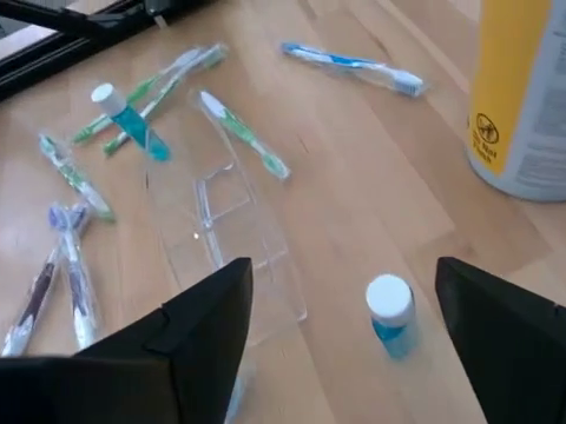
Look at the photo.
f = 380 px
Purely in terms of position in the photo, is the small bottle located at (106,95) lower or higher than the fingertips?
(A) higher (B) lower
(A)
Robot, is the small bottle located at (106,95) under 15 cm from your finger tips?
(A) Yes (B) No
(B)
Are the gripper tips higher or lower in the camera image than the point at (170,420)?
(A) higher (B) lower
(A)
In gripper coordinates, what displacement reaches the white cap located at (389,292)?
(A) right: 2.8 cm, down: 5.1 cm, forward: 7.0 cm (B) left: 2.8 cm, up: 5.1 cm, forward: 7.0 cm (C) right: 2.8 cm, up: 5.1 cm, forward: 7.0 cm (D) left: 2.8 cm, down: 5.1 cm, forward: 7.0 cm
(A)
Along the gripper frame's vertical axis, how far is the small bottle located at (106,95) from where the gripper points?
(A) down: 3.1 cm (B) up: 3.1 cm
(B)
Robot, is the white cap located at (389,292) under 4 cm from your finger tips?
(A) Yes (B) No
(B)
